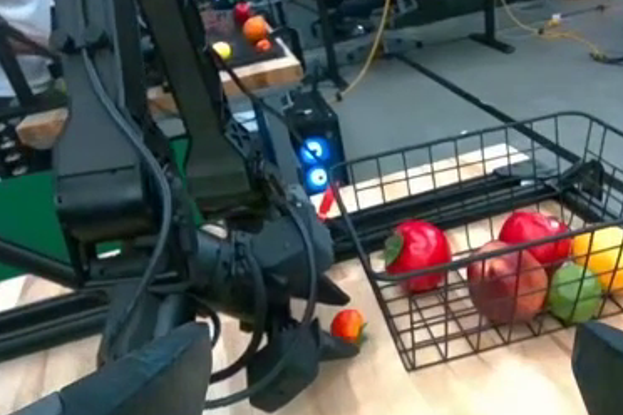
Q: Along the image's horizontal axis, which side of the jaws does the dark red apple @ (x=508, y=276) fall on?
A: right
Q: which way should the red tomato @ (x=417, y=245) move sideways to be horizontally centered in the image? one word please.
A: left
